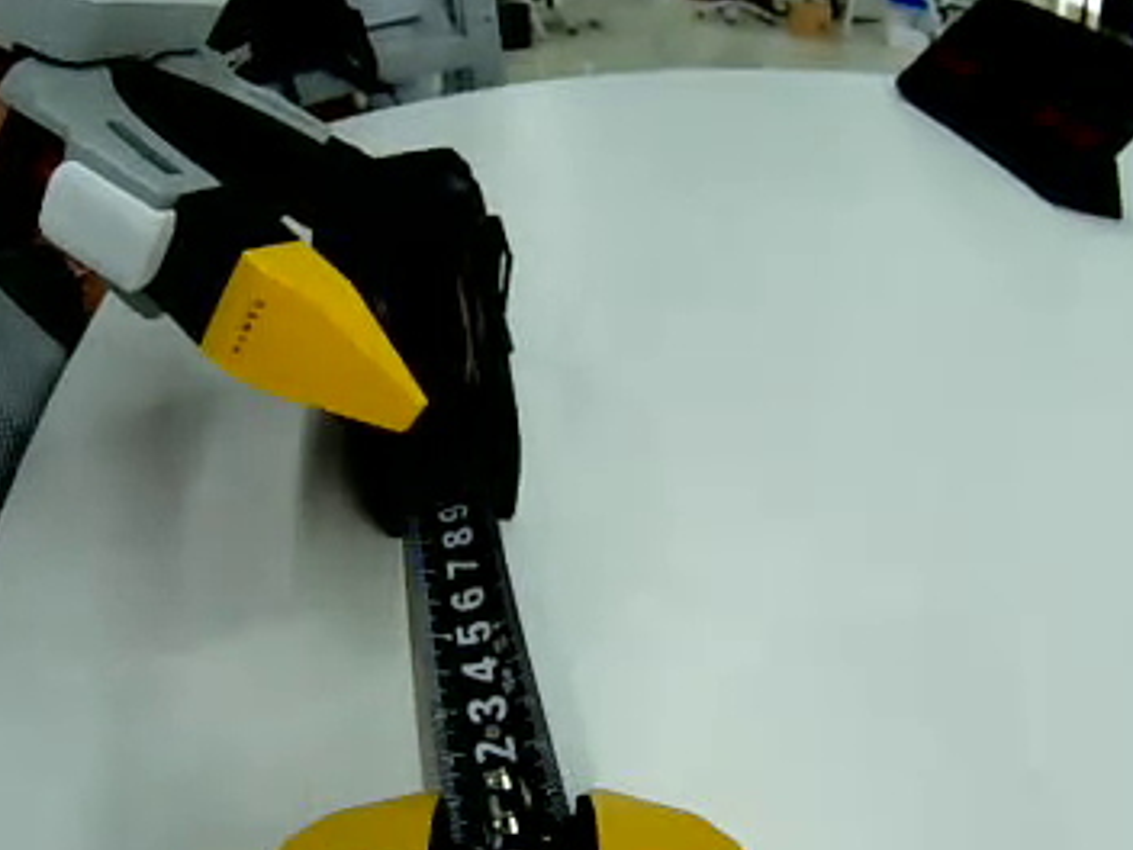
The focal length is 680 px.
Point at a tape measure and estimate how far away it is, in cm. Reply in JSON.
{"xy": [494, 771], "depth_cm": 11.5}
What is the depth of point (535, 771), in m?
0.115
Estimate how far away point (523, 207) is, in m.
0.316
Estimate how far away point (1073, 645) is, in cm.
13.4
